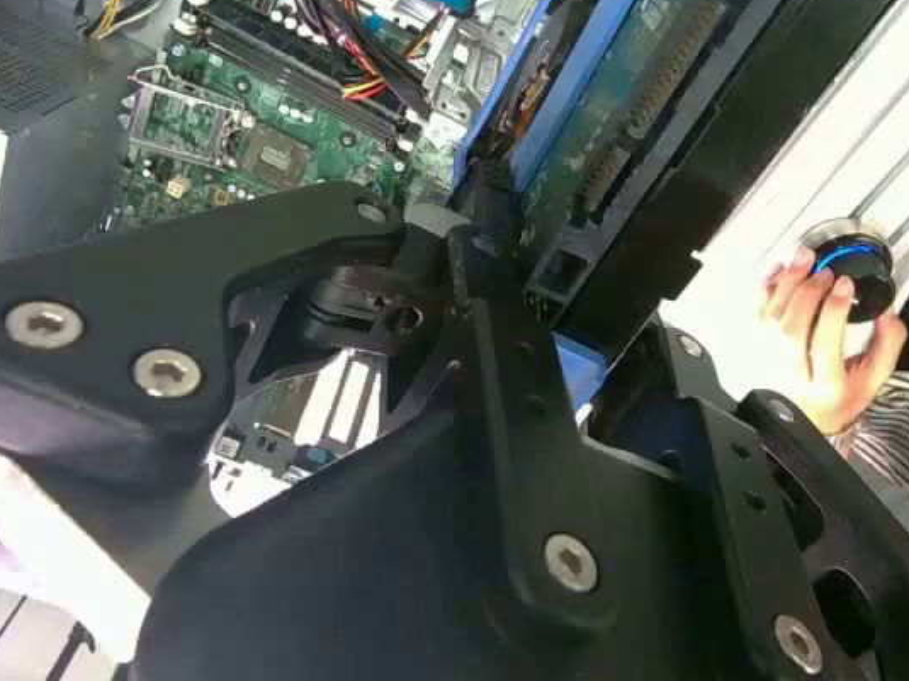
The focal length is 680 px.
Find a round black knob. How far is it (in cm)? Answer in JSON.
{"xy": [852, 265], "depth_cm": 47.4}
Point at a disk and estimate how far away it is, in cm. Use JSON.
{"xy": [644, 102], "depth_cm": 9.9}
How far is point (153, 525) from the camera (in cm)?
6.2
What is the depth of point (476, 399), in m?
0.079
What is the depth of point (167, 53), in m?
0.431
